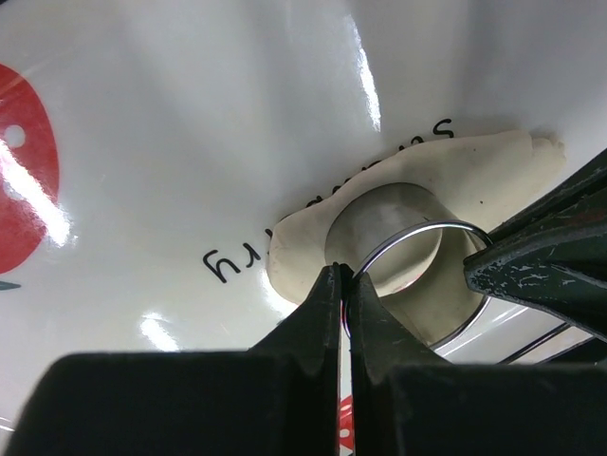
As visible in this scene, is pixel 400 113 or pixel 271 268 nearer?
pixel 400 113

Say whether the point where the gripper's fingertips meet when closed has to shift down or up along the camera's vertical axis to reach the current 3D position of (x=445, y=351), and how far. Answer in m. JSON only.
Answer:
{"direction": "down", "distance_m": 0.054}

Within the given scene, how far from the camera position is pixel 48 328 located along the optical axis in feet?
0.52

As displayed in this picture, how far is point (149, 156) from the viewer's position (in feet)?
0.43

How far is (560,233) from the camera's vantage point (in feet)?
0.33

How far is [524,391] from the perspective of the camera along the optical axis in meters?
0.03

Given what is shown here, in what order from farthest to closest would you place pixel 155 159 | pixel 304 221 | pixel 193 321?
pixel 193 321 > pixel 304 221 > pixel 155 159

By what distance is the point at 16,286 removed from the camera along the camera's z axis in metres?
0.15

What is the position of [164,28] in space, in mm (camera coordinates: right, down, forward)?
(-37, -53, 113)

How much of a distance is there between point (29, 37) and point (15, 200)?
0.05 m

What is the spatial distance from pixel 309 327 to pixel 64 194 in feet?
0.29

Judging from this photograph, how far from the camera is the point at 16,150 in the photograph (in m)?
0.12

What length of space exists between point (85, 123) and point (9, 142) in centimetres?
2.0

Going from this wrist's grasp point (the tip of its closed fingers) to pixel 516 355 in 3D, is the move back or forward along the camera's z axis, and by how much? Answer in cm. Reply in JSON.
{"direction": "forward", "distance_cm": 10.5}

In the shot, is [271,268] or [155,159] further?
[271,268]

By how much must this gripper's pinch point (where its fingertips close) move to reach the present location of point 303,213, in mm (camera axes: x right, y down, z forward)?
(-15, -25, 4)

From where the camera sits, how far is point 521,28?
13.5 cm

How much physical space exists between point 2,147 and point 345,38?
10.2 cm

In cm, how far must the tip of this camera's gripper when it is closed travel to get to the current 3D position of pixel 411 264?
3.9

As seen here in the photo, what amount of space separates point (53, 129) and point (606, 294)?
165 millimetres

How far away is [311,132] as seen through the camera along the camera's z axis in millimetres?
140

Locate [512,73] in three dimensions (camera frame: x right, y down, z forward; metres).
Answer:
(0.078, -0.057, 0.144)

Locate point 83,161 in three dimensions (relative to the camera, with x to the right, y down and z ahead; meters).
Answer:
(-0.065, -0.020, 0.128)

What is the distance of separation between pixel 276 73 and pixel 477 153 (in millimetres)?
82

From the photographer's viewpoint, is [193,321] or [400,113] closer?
[400,113]

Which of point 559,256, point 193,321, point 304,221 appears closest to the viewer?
point 559,256

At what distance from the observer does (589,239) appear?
100 mm
